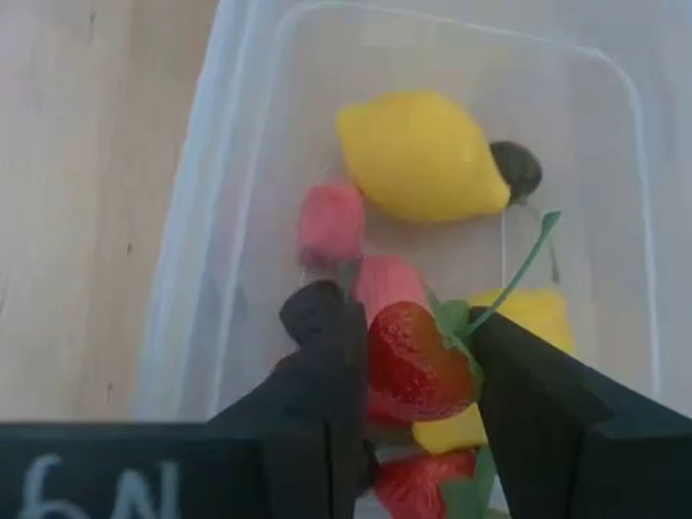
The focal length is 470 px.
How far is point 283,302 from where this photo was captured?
0.567 ft

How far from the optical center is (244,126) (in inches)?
7.59

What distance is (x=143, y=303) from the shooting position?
6.60 inches

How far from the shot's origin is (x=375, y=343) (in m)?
0.10

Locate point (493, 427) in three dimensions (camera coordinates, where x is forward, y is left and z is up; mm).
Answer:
(87, -28, -32)

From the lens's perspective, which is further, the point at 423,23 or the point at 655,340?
the point at 423,23

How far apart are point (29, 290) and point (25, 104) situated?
7.5cm

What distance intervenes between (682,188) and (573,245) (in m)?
0.07

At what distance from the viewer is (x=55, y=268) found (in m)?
0.17

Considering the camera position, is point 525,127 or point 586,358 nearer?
point 586,358

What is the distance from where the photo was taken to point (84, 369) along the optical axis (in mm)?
159

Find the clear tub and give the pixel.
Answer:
[195,260]

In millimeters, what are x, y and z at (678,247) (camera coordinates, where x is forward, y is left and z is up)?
(196, -144, 5)

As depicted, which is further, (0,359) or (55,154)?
(55,154)

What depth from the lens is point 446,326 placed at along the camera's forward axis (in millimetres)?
95

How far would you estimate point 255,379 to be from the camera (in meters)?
0.16

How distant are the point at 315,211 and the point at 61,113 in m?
0.11

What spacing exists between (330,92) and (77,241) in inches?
4.52

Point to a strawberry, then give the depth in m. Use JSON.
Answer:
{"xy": [414, 359], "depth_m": 0.093}
